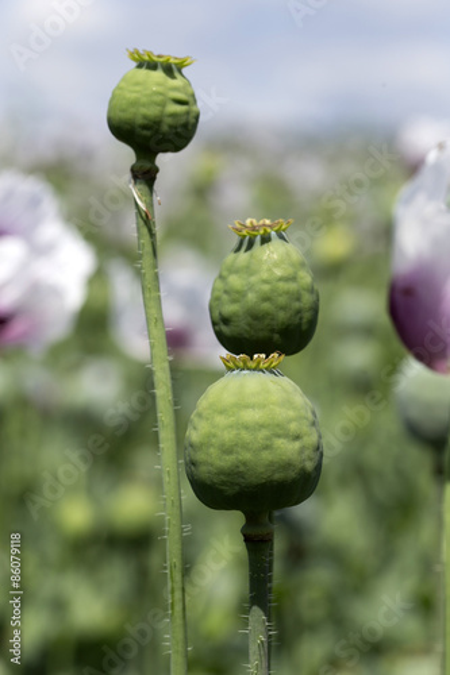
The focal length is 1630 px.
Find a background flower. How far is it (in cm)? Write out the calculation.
Pixel: (175, 308)
Opposite edges: (108, 273), (222, 350)
Size in pixels = sqrt((222 - 108)**2 + (350 - 273)**2) = 138 px
Actual size ~ 10.2 cm
Distance from the camera = focal length * actual size / size in pixels = 1630 * 10.2 / 138 = 120.5 cm
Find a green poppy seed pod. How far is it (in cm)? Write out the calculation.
Pixel: (253, 440)
Opposite edges: (250, 513), (257, 355)
Size in pixels = sqrt((257 - 250)**2 + (513 - 355)**2) = 158 px
Actual size ~ 4.4 cm
Distance from the camera = focal length * actual size / size in pixels = 1630 * 4.4 / 158 = 45.4 cm
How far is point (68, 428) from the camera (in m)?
1.250
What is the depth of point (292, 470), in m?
0.452
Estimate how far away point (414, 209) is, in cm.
55.7
